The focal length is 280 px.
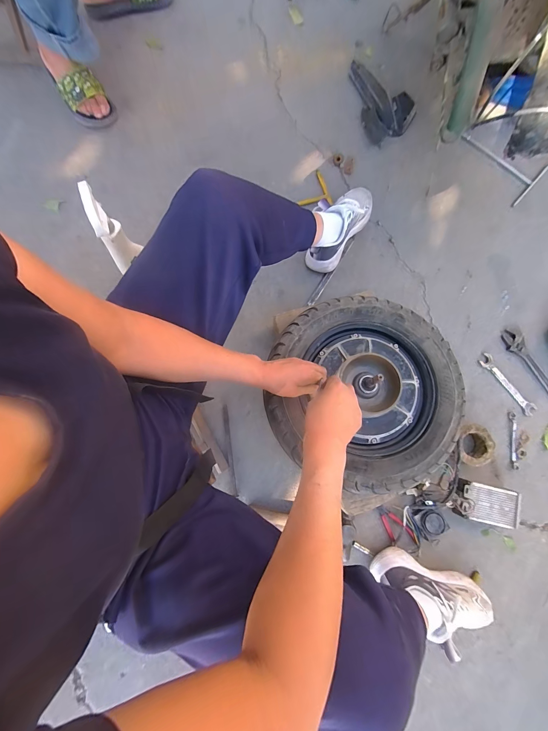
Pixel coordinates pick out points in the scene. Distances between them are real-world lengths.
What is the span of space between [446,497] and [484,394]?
28.7cm

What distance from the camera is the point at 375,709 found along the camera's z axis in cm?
23.8

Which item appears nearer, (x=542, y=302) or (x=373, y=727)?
(x=373, y=727)

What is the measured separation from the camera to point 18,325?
0.651ft

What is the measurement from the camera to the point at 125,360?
364 millimetres

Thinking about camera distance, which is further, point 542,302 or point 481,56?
point 542,302

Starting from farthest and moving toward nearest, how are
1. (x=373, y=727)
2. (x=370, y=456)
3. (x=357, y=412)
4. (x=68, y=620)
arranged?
(x=370, y=456), (x=357, y=412), (x=373, y=727), (x=68, y=620)

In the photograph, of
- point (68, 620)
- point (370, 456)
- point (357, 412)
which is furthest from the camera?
point (370, 456)

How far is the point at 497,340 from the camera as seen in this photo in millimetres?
758

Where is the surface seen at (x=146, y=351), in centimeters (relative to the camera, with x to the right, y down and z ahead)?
(-17.2, -1.9, 37.9)

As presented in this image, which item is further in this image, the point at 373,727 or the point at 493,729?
the point at 493,729

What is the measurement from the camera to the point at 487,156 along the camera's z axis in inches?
33.85

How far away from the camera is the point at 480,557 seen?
0.653m

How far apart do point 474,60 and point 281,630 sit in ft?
3.230

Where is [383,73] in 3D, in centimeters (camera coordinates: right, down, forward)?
(35.3, -94.2, 90.7)

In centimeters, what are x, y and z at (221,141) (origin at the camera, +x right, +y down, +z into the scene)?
(-17.7, -75.7, 94.9)

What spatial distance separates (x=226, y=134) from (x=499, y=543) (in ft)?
4.603

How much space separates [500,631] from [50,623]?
91.7cm

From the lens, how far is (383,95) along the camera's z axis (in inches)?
32.82

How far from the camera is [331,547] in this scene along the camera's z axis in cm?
27.5

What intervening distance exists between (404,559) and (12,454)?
0.728 metres

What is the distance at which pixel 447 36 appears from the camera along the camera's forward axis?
732 mm

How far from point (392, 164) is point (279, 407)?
33.30 inches
